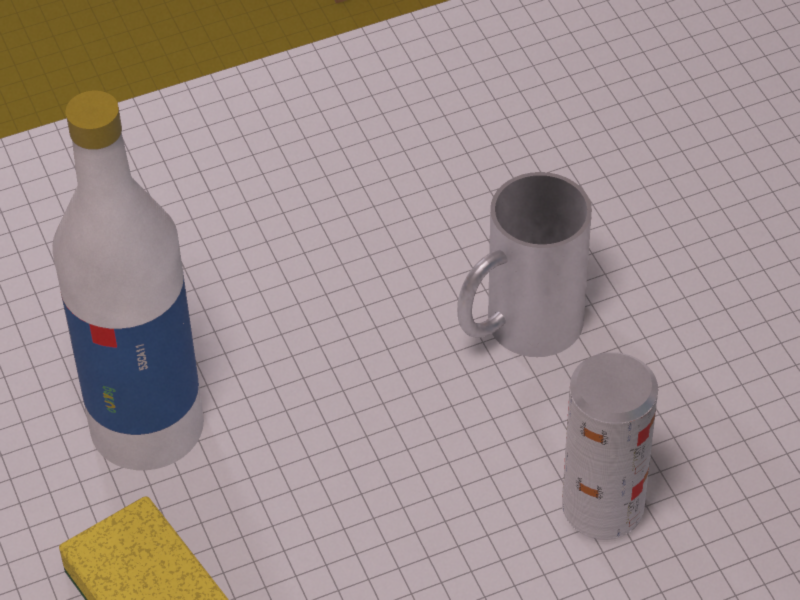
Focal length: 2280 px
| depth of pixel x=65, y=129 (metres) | 1.69 |
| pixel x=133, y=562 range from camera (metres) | 1.42 |
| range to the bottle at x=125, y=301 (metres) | 1.36 |
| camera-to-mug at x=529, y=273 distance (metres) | 1.48 |
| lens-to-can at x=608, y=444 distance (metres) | 1.37 |
